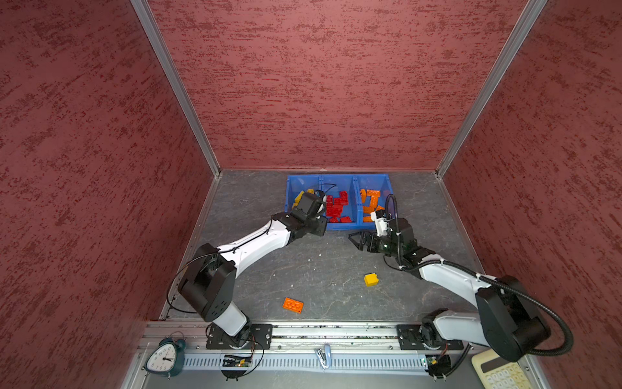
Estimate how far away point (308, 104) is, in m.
0.97
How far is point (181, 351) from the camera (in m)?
0.73
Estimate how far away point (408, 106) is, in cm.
97.8
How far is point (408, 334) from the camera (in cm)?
76.0
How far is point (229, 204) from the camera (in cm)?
110.9
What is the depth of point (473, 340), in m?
0.54
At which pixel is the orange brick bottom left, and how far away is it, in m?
(295, 306), 0.810 m
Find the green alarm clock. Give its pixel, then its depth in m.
(170, 351), 0.700 m
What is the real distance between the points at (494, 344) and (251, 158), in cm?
114.0
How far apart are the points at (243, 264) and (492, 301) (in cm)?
48.6
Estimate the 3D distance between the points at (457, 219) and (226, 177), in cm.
116.1
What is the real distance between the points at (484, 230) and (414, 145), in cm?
47.4
